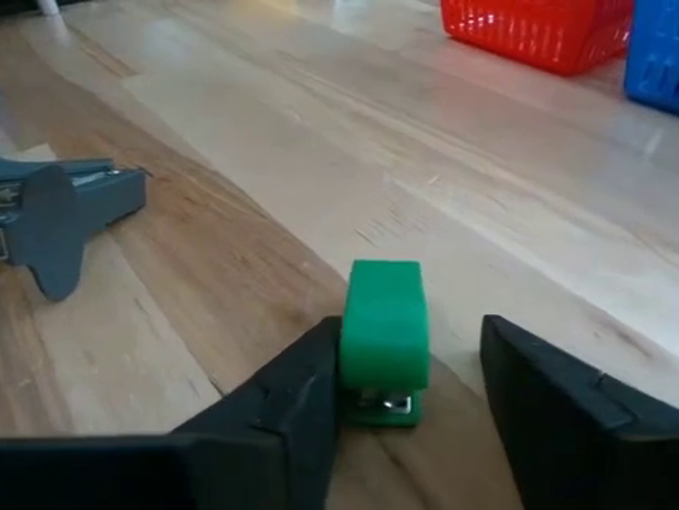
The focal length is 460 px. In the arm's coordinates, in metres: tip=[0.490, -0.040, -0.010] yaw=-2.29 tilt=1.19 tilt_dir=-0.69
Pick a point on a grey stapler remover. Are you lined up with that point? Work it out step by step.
Grey stapler remover: at (19, 213)
Spot straight below the gripper: (418, 334)
Gap right in the picture ≈ -0.094 m
Gap up in the picture ≈ 0.018 m
Picture right, in the arm's axes = (cos(yaw), sin(yaw)) = (cos(-2.29), sin(-2.29)) = (-0.659, -0.752)
Picture up, in the arm's axes = (-sin(yaw), cos(yaw)) = (0.752, -0.659)
Move = gap right × picture right + gap up × picture up = -0.094 × (-0.659, -0.752) + 0.018 × (0.752, -0.659) = (0.075, 0.059) m
Target = tip + move = (0.490, -0.040) + (0.075, 0.059) = (0.565, 0.019) m
Distance to move = √(0.075² + 0.059²) = 0.095 m
Lined up (within 0.02 m)? 0.095 ≥ 0.02, so no
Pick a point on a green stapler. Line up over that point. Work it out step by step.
Green stapler: at (384, 337)
Spot straight below the gripper: (418, 334)
Gap right in the picture ≈ -0.007 m
Gap up in the picture ≈ -0.014 m
Picture right, in the arm's axes = (cos(yaw), sin(yaw)) = (cos(-2.29), sin(-2.29)) = (-0.659, -0.752)
Picture up, in the arm's axes = (-sin(yaw), cos(yaw)) = (0.752, -0.659)
Move = gap right × picture right + gap up × picture up = -0.007 × (-0.659, -0.752) + (-0.014) × (0.752, -0.659) = (-0.006, 0.014) m
Target = tip + move = (0.490, -0.040) + (-0.006, 0.014) = (0.484, -0.026) m
Distance to move = √((-0.006)² + 0.014²) = 0.015 m
Lined up already (within 0.02 m)? 0.015 < 0.02, so yes
